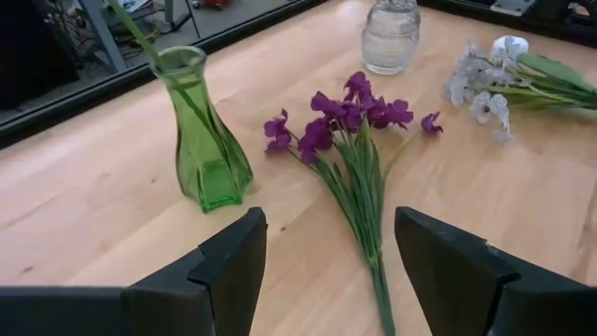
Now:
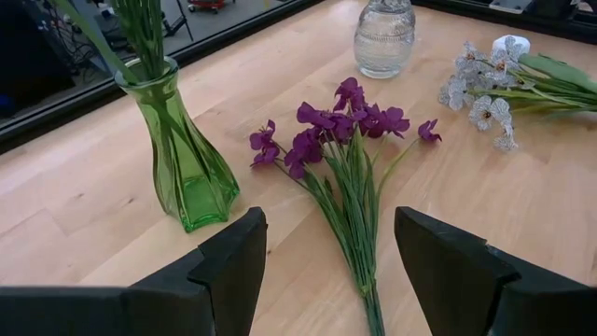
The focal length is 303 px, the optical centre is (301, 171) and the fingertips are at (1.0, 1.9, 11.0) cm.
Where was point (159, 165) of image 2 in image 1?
[182, 149]
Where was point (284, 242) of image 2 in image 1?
[296, 219]
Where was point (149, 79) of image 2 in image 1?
[180, 67]
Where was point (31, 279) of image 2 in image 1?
[65, 248]
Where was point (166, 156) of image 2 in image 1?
[189, 141]
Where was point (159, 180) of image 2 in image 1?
[181, 163]
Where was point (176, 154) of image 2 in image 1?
[198, 139]
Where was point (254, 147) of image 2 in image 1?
[268, 135]
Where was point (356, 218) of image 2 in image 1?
[364, 199]
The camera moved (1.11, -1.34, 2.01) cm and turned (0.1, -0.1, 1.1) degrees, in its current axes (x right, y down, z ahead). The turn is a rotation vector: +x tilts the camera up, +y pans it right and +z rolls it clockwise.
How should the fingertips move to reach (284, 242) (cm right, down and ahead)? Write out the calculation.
In image 1: (296, 219)
Lens distortion: small
With the camera's turn undone = (296, 219) rotated by (-0.1, 0.1, -1.1) degrees = (297, 220)
Shift in y = 220 - 242 = -22 px
Pixels from centre = 220 - 171 = 49 px
Depth = (focal length · move down - pixels from centre · move ahead) / shift = (303 · (-1.34) - 49 · 2.01) / (-22) = (-406.02 - 98.49) / (-22) = -504.51 / (-22) = 22.9 cm
Right of the camera = (x - centre x) · depth / focal length = (284 - 301) · 22.9 / 303 = -1.3 cm
Down from the camera = (y - centre y) · depth / focal length = (242 - 171) · 22.9 / 303 = 5.4 cm
From the fingertips = (right, down, depth) - fingertips = (-1.3, 5.4, 22.9) - (1.0, 1.9, 11.0) = (-2.3, 3.5, 11.9) cm
Between the fingers? no
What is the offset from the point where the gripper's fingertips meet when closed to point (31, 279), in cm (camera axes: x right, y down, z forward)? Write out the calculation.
In image 1: (65, 248)
Lens distortion: small
With the camera's turn undone = (65, 248) rotated by (-0.1, 0.1, -1.1) degrees = (67, 253)
Shift in x = 67 - 31 = 36 px
Pixels from centre = 67 - 301 = -234 px
Depth = (focal length · move right - pixels from centre · move ahead) / shift = (303 · 1.11 - (-234) · 2.01) / 36 = (336.33 - (-470.34)) / 36 = 806.67 / 36 = 22.4 cm
Right of the camera ≈ -20.2 cm
Down from the camera ≈ 8.1 cm
From the fingertips = (right, down, depth) - fingertips = (-20.2, 8.1, 22.4) - (1.0, 1.9, 11.0) = (-21.2, 6.2, 11.4) cm
Between the fingers? no
